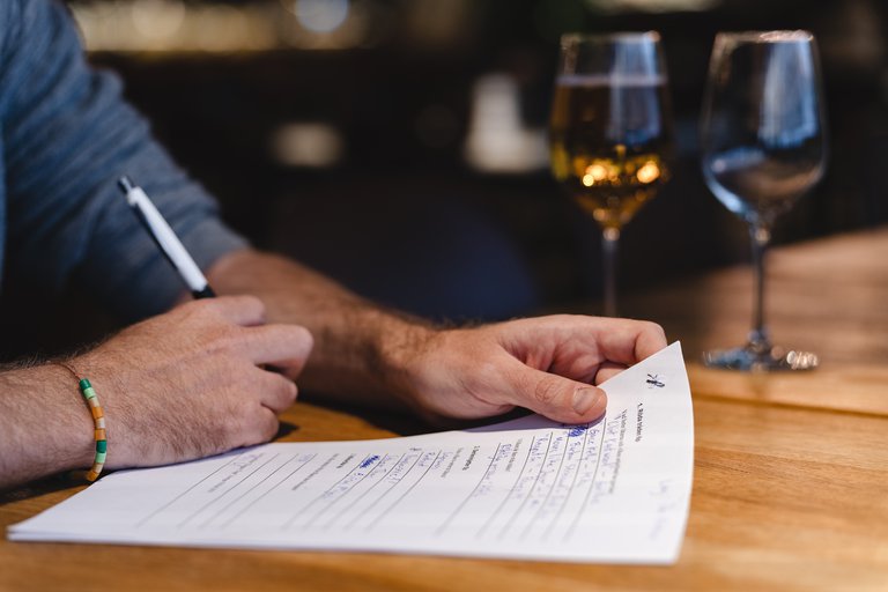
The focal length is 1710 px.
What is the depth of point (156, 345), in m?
0.87
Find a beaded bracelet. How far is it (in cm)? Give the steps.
Position in the image: (96, 422)
Edge pixels: (67, 364), (97, 478)
Size in pixels = √((97 - 67)² + (478 - 364)²) = 118 px
Physical size ≈ 5.6 cm
Depth = focal length · physical size / size in pixels = 1710 · 5.6 / 118 = 81.2 cm
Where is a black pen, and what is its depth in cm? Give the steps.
Position in the image: (165, 238)
Edge pixels: (120, 177), (208, 297)
Size in pixels = √((208 - 120)² + (297 - 177)²) = 149 px
Physical size ≈ 8.2 cm
Depth = focal length · physical size / size in pixels = 1710 · 8.2 / 149 = 94.1 cm
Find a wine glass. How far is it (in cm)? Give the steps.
Position in the image: (763, 156)
Edge pixels: (759, 369), (768, 31)
Size in pixels = √((768 - 759)² + (369 - 31)²) = 338 px
Physical size ≈ 20.3 cm
Depth = focal length · physical size / size in pixels = 1710 · 20.3 / 338 = 102.7 cm
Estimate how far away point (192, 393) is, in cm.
86.1
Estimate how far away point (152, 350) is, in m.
0.87
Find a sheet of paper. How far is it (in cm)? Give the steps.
Position in the image: (429, 487)
Edge pixels: (8, 533), (688, 468)
Size in pixels = √((688 - 8)² + (533 - 468)²) = 683 px
Physical size ≈ 30.7 cm
Depth = focal length · physical size / size in pixels = 1710 · 30.7 / 683 = 76.9 cm
